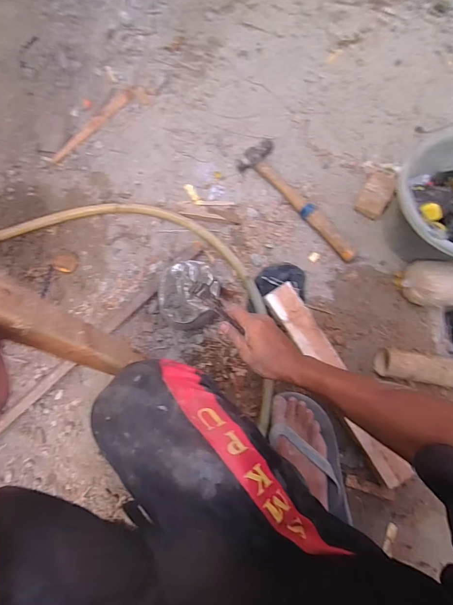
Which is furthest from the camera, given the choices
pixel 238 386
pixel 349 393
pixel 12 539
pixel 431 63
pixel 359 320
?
pixel 431 63

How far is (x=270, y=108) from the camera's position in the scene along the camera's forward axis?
33.94 inches

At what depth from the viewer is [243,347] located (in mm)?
511

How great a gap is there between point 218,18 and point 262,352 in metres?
0.910

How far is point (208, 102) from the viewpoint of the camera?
0.851m

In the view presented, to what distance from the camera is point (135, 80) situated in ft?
2.768

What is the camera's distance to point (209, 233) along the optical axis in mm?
766

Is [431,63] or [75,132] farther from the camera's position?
[431,63]

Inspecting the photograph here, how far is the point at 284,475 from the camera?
413mm

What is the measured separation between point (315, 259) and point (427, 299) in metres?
0.224

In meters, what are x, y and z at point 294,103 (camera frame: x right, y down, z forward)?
(0.158, -0.482, 0.878)

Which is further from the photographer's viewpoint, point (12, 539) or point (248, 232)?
point (248, 232)

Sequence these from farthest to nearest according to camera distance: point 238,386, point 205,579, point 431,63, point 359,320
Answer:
point 431,63 → point 359,320 → point 238,386 → point 205,579

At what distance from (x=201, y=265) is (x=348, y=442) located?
1.419 feet

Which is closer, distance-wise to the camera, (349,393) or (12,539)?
(12,539)

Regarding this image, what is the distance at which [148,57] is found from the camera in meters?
0.866

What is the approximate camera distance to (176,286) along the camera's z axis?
2.086 feet

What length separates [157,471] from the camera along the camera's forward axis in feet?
1.142

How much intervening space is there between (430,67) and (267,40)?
1.355 ft

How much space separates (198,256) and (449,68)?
31.84 inches

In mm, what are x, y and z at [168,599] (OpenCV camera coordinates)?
(-63, 311, 359)

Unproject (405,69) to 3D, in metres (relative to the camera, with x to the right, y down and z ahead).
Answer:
(0.440, -0.582, 0.938)

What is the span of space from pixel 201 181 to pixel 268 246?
216 mm
